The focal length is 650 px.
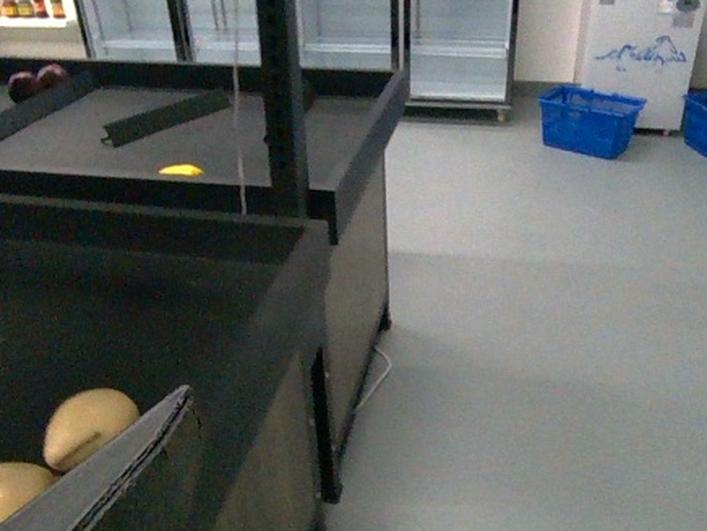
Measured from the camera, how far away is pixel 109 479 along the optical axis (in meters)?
0.079

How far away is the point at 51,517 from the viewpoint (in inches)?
2.90

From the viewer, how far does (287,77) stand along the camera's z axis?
1022 mm

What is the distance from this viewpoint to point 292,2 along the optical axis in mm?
990

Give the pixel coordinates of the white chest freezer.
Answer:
[641,13]

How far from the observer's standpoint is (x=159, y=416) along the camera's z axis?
0.299 ft

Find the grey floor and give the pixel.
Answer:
[560,395]

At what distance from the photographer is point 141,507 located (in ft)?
0.275
